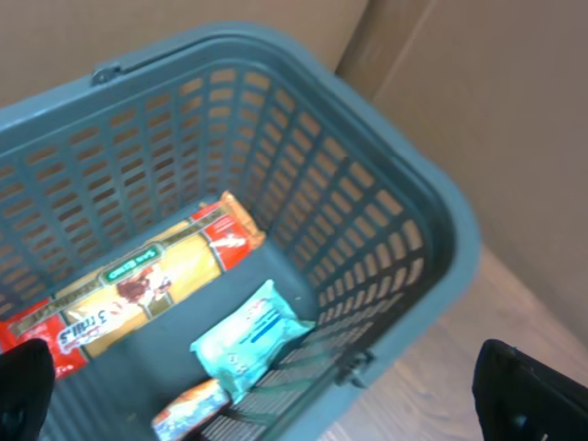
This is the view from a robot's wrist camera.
| the long spaghetti packet near 121,295 lateral offset relative to the gripper | left by 6 in |
| fingertip-to-green wipes pack near 238,348 distance | 15 in |
| forward fingertip travel left to the long spaghetti packet near 121,295 | 12 in |
